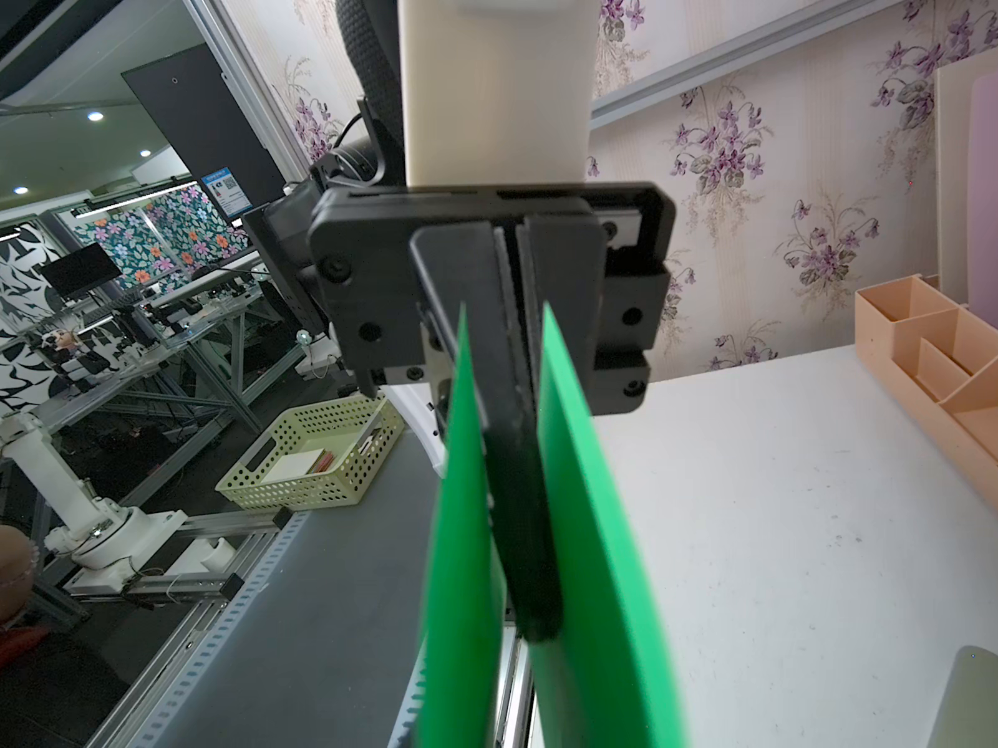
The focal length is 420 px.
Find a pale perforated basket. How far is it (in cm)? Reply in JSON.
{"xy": [364, 429], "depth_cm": 74.9}
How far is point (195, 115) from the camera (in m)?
0.680
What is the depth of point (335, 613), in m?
0.546
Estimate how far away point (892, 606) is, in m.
0.348
